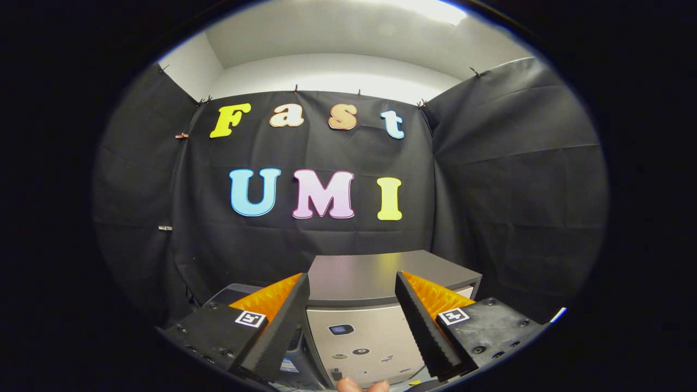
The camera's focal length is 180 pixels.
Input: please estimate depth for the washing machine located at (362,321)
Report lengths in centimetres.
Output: around 25.6 centimetres
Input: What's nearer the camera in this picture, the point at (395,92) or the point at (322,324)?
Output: the point at (322,324)
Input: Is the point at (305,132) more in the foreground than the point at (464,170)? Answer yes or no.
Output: no
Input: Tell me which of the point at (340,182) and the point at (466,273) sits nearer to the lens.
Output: the point at (466,273)
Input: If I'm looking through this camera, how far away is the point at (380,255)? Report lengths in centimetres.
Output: around 53.4 centimetres
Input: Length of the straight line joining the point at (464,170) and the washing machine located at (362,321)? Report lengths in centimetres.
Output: around 95.2 centimetres
